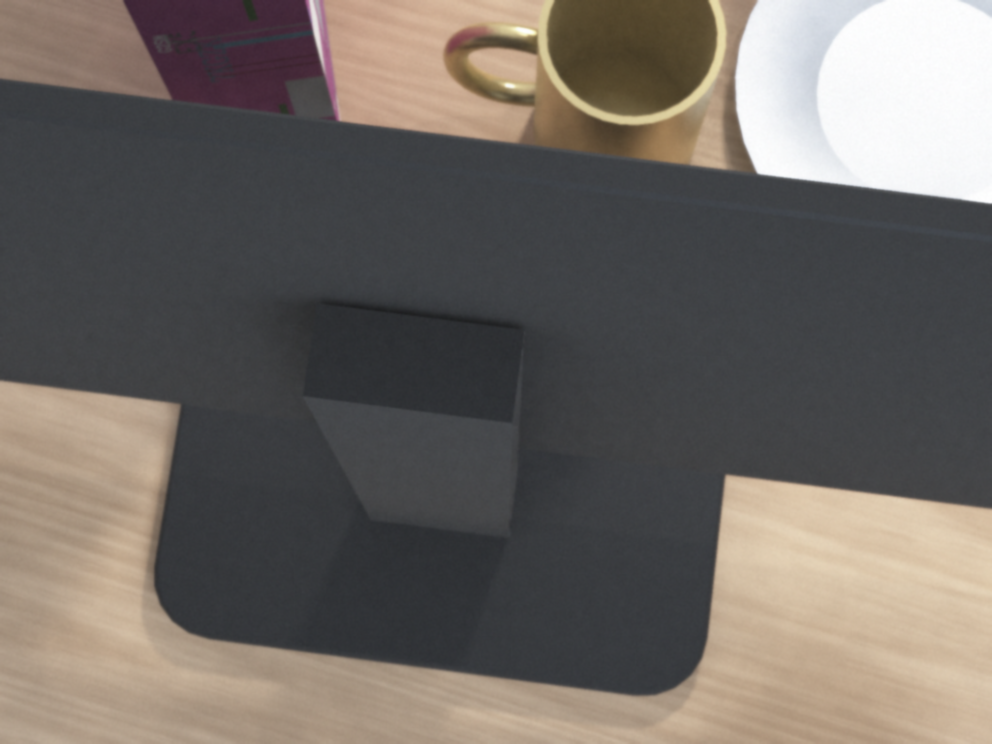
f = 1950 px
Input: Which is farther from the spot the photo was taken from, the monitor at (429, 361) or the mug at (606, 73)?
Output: The mug
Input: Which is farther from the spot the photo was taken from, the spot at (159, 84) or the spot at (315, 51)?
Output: The spot at (159, 84)
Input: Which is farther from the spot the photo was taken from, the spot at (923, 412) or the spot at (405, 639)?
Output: The spot at (405, 639)
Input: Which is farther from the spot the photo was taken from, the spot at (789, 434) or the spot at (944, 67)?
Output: The spot at (944, 67)
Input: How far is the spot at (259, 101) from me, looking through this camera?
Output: About 28.9 inches
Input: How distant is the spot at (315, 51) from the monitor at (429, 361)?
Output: About 8.6 inches
